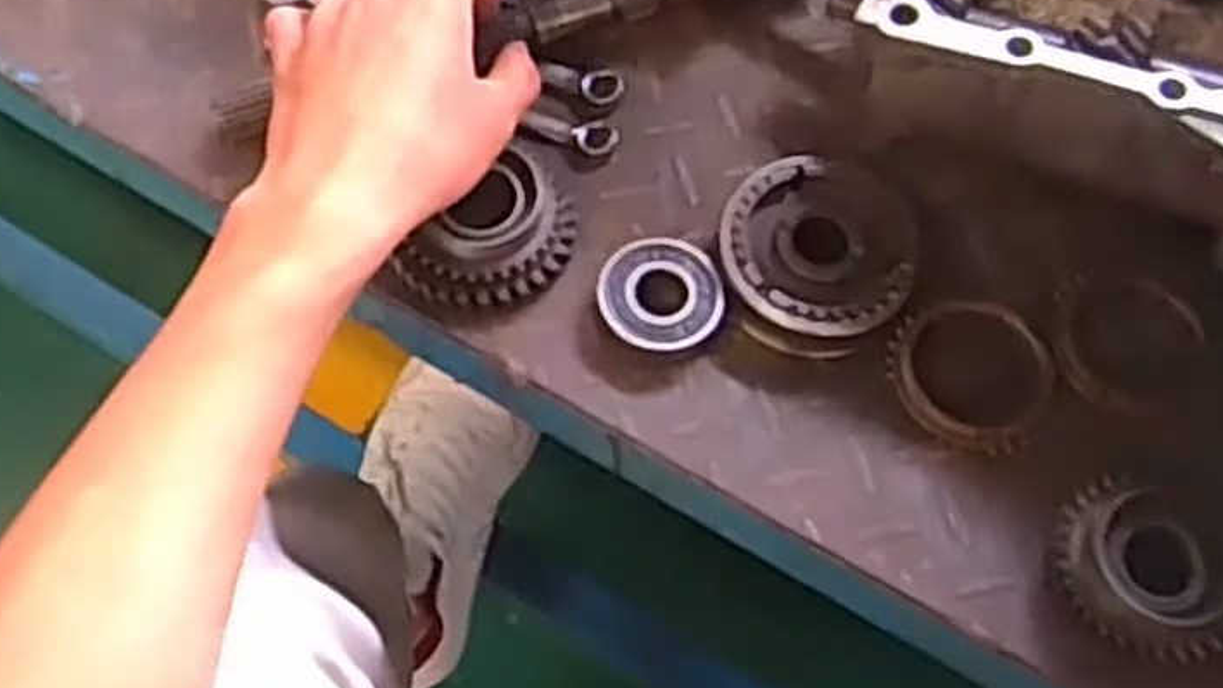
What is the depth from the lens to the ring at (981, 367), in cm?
53.2
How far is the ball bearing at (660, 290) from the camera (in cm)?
53.7
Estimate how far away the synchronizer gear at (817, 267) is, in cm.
54.1
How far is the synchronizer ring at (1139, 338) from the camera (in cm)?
53.4
